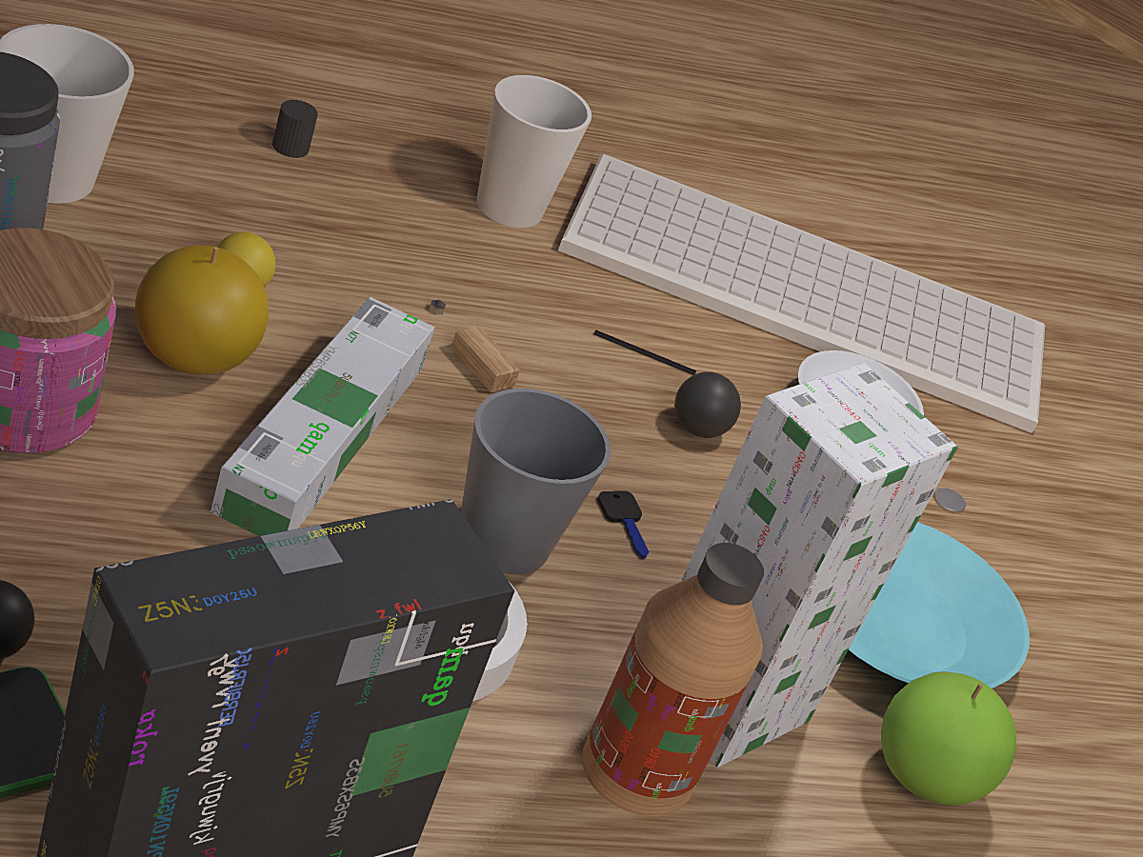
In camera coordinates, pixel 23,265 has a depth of 110.2 centimeters.
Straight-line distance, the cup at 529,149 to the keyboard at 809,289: 23.0 centimeters.
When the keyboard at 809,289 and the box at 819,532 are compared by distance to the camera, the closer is the box.
